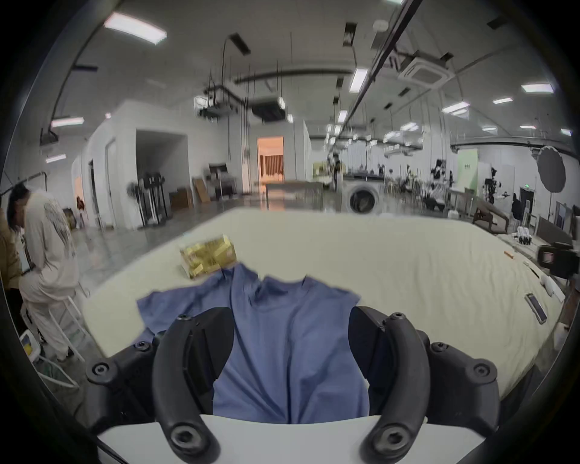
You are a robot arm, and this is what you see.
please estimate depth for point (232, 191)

609.4 centimeters

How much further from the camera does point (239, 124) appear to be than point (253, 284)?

537.8 centimeters

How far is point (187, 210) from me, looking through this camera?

421.1 centimeters

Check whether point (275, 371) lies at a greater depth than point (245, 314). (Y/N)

N

